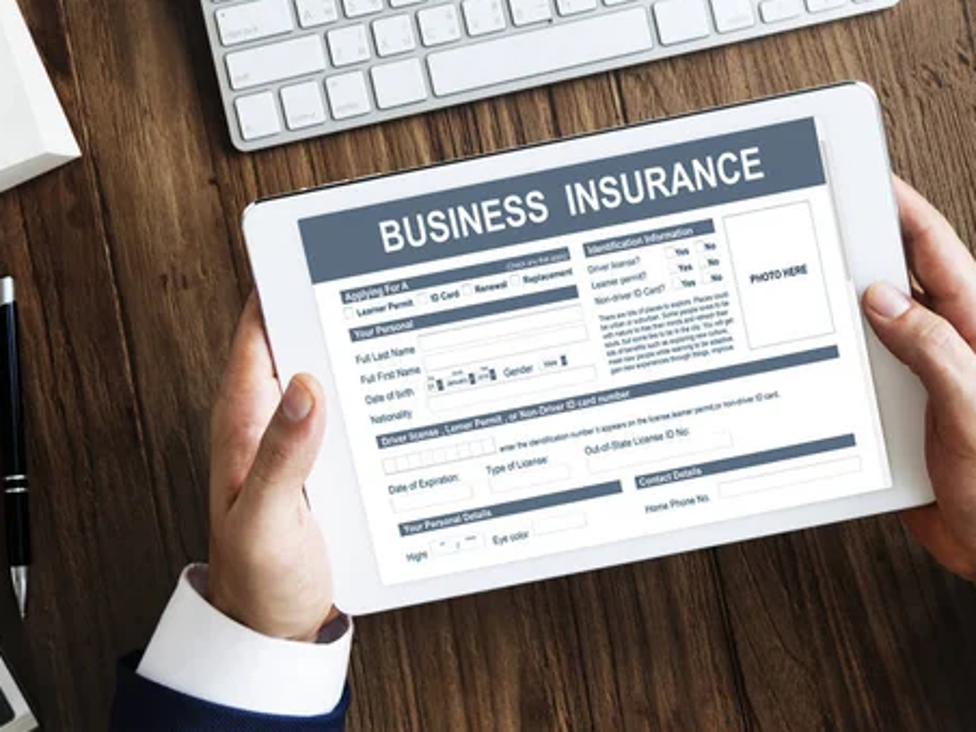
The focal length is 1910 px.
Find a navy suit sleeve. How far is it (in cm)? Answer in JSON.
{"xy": [197, 713], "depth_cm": 73.2}
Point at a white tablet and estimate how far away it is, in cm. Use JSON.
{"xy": [594, 350], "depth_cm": 73.1}
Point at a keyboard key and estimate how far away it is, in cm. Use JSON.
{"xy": [540, 50], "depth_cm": 79.4}
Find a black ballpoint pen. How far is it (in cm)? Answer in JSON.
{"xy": [9, 439], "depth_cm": 80.1}
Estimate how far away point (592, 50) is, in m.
0.793
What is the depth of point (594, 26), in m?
0.792
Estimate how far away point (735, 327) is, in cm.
73.0
